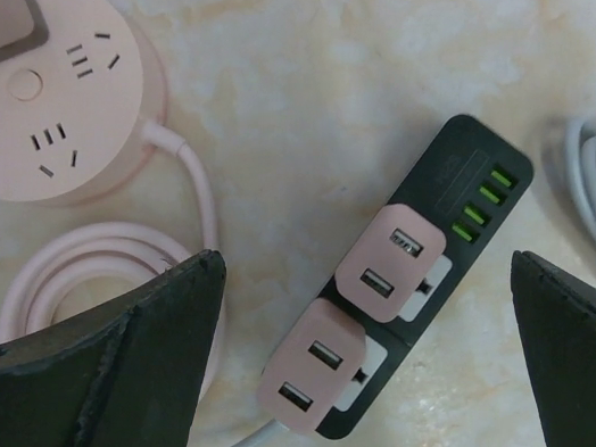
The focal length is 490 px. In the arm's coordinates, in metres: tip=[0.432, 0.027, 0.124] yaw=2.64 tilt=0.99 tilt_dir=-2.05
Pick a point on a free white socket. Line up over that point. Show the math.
Free white socket: at (27, 124)
Spot straight below the gripper: (368, 264)
Offset right in the picture ≈ -0.157 m
Offset up in the picture ≈ 0.062 m
Picture right, in the arm's axes = (cos(yaw), sin(yaw)) = (cos(2.64), sin(2.64)) = (-0.877, 0.481)
Picture up, in the arm's axes = (-sin(yaw), cos(yaw)) = (-0.481, -0.877)
Move = offset right × picture right + offset up × picture up = -0.157 × (-0.877, 0.481) + 0.062 × (-0.481, -0.877) = (0.108, -0.130) m
New position = tip + move = (0.432, 0.027) + (0.108, -0.130) = (0.540, -0.103) m
Length of the move = √(0.108² + (-0.130)²) = 0.169 m
Lined up to begin with (within 0.02 m)? 0.169 ≥ 0.02, so no
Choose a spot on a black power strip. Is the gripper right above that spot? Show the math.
Black power strip: at (466, 181)
Spot straight below the gripper: (368, 264)
Offset right in the picture ≈ 0.044 m
Offset up in the picture ≈ 0.038 m
Picture right, in the arm's axes = (cos(yaw), sin(yaw)) = (cos(2.64), sin(2.64)) = (-0.877, 0.481)
Picture up, in the arm's axes = (-sin(yaw), cos(yaw)) = (-0.481, -0.877)
Move = offset right × picture right + offset up × picture up = 0.044 × (-0.877, 0.481) + 0.038 × (-0.481, -0.877) = (-0.057, -0.012) m
New position = tip + move = (0.432, 0.027) + (-0.057, -0.012) = (0.375, 0.015) m
Length of the move = √((-0.057)² + (-0.012)²) = 0.058 m
Lined up (within 0.02 m)? 0.058 ≥ 0.02, so no
